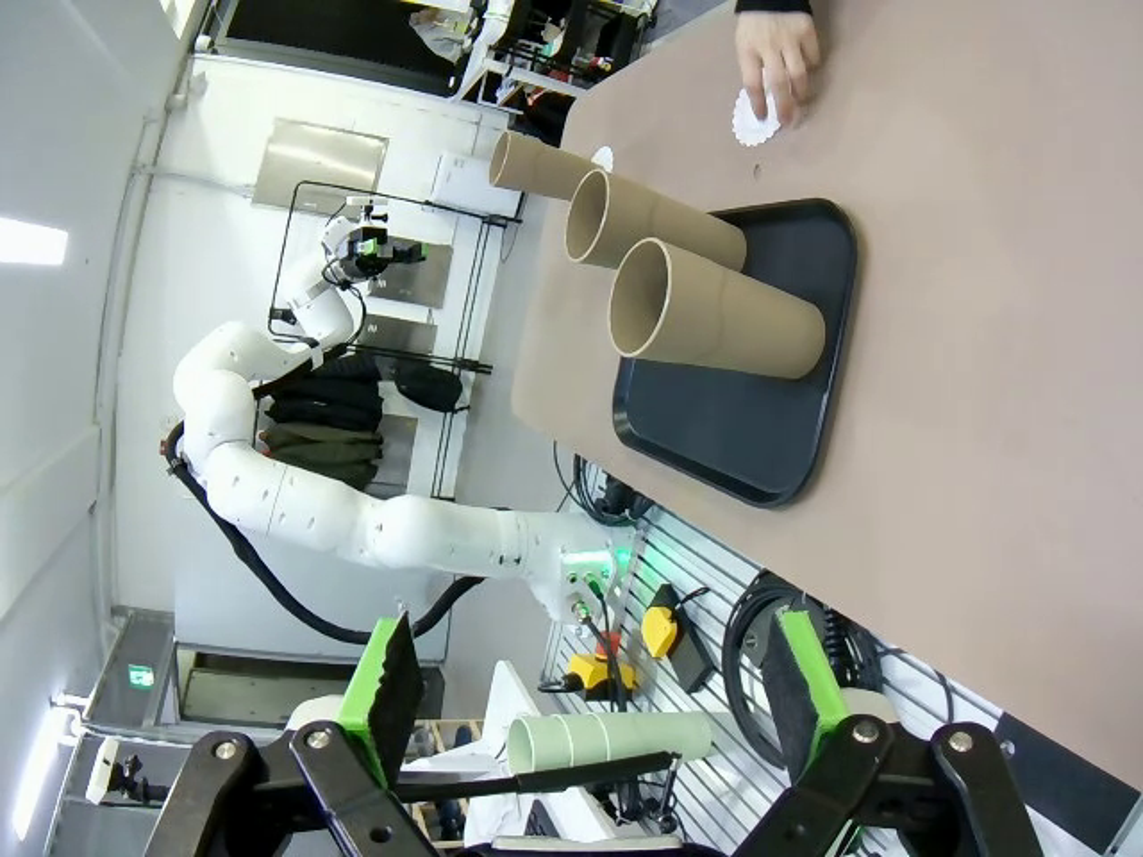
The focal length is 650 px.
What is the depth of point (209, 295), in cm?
370.7
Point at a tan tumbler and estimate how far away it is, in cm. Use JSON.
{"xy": [688, 311], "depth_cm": 41.7}
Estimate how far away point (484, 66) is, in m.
2.743
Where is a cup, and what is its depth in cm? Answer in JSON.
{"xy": [525, 165], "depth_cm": 84.5}
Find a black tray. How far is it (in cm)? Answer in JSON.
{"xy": [743, 432], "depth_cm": 57.0}
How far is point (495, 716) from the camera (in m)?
1.275
